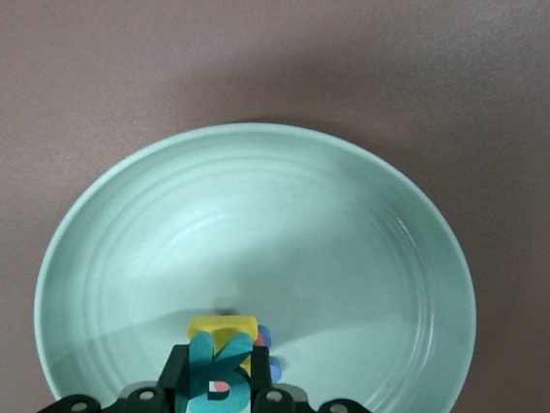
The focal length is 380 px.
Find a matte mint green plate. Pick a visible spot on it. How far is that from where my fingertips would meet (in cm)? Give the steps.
Where the fingertips would meet: pixel (219, 378), depth ≈ 16.4 cm
Matte mint green plate: pixel (282, 225), depth ≈ 17.8 cm
Ahead = object depth − fingertip depth = 17.8 − 16.4 = 1.4 cm
Right of the fingertips ≈ 2.9 cm
Down from the fingertips ≈ -6.8 cm
Straight-line distance = √(ahead² + right² + down²) = √(1.4² + 2.9² + (-6.8)²) = 7.5 cm
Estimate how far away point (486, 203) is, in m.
0.175
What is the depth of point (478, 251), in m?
0.182
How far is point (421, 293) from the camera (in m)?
0.175
